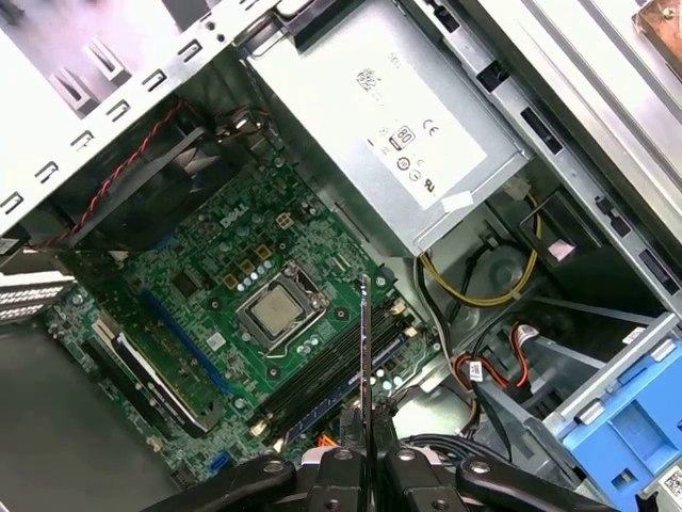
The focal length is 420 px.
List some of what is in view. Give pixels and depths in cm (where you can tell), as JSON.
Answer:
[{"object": "power supply", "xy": [394, 129], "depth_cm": 21.4}, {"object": "processor", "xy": [276, 308], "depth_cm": 34.9}, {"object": "strip", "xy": [367, 352]}]

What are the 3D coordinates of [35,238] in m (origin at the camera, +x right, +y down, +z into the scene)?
(-0.160, -0.012, 0.220)

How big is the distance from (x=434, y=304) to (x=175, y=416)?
21.5 centimetres

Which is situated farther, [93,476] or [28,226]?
[93,476]

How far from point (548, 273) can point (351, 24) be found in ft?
0.836

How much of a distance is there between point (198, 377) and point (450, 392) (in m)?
0.213

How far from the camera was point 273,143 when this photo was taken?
0.353 m

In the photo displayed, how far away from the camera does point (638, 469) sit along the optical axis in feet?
0.669

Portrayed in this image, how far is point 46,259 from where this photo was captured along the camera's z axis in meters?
0.278

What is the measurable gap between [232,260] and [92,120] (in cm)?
17.3

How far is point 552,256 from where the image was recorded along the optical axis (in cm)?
21.9

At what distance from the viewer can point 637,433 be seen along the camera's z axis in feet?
0.687

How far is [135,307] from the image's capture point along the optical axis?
1.041 ft

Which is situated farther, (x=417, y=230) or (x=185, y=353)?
(x=185, y=353)

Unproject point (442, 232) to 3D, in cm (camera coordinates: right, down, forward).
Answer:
(5.2, -1.5, 21.4)

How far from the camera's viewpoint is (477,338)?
0.365 m

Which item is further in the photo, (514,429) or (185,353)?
(185,353)

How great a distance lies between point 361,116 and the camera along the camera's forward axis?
0.214m
